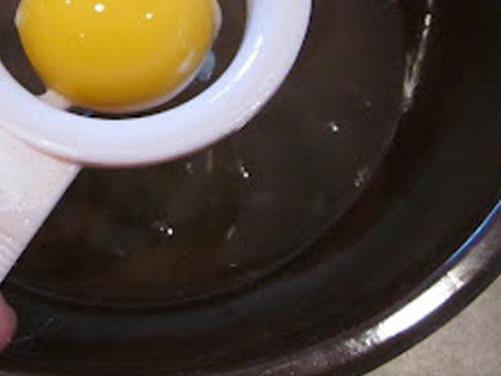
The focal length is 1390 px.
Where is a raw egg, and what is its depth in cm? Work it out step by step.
Position in the image: (118, 19)
Endpoints: (19, 32), (217, 4)
Apparent size = √((217 - 19)² + (32 - 4)²) = 200 px
Actual size ≈ 3.5 cm
Depth = focal length × actual size / apparent size = 1390 × 3.5 / 200 = 24.3 cm
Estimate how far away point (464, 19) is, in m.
0.280
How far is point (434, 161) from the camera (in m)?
0.265
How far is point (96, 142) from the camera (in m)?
0.225
